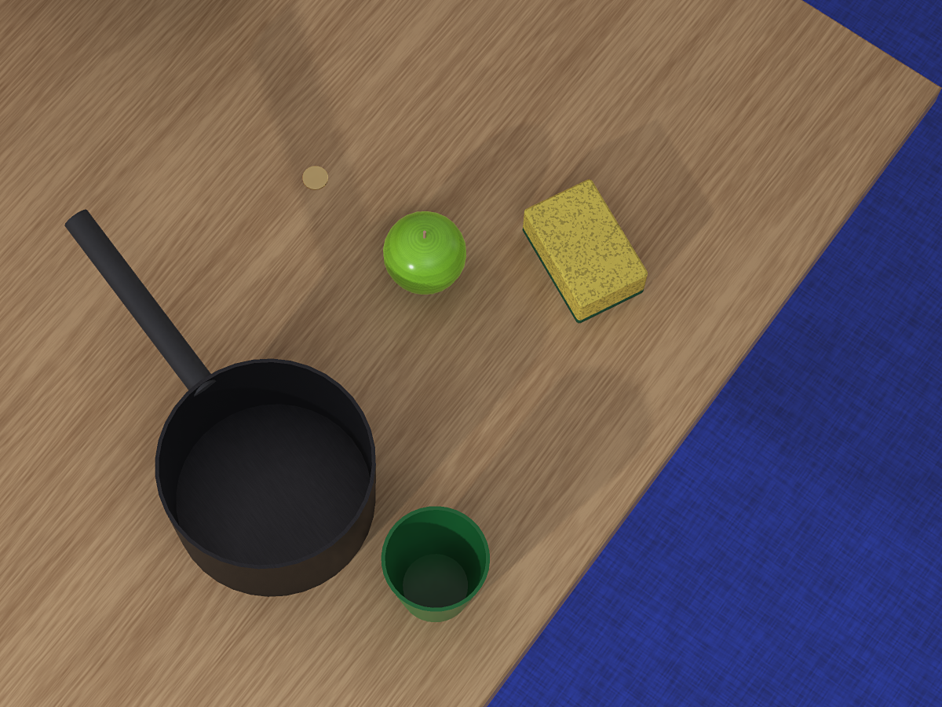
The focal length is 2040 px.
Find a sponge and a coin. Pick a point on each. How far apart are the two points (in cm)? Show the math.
Sponge: pixel (584, 250), depth ≈ 170.2 cm
Coin: pixel (315, 177), depth ≈ 176.3 cm
Difference across the image ≈ 23.8 cm
Depth difference = 176.3 − 170.2 = 6.1 cm
Total distance = √(difference across the image² + depth difference²) = √(23.8² + 6.1²) = 24.6 cm
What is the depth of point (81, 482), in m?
1.664
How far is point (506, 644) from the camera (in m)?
1.622
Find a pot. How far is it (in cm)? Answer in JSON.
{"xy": [252, 454], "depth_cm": 167.1}
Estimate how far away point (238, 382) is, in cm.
163.0
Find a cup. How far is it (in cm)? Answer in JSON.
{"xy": [435, 562], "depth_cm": 164.1}
